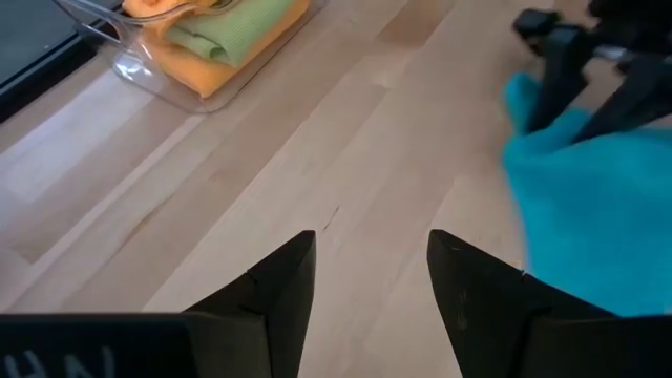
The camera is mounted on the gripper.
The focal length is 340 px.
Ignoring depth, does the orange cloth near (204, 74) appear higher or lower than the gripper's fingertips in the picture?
higher
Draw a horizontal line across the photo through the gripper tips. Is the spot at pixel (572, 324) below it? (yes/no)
yes
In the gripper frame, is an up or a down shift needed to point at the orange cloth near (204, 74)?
up
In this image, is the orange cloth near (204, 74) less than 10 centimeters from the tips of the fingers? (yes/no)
no
